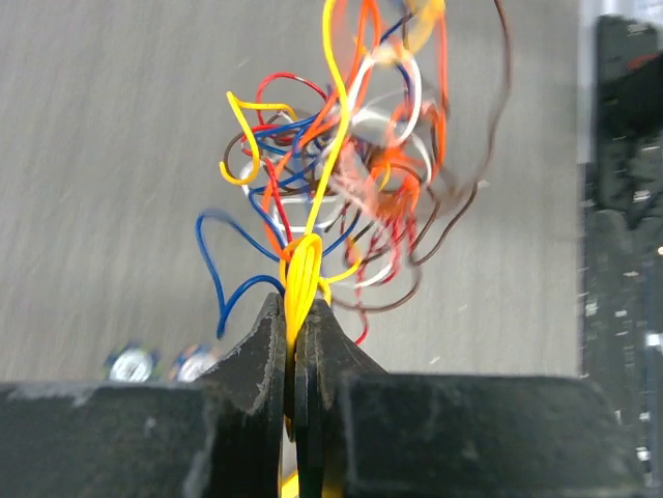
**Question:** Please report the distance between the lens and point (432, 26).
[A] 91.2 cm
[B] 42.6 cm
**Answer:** B

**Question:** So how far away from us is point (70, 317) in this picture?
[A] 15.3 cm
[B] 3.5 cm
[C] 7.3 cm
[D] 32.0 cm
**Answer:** D

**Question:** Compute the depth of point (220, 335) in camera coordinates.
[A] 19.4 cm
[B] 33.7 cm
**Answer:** B

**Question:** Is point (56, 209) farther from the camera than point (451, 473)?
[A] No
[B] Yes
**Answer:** B

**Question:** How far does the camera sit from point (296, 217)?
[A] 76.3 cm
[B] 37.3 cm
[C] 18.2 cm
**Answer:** B

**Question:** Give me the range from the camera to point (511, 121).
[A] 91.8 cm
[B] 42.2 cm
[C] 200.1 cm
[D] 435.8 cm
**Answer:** B

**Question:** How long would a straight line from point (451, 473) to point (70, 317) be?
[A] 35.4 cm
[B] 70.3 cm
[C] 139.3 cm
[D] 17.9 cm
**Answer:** A

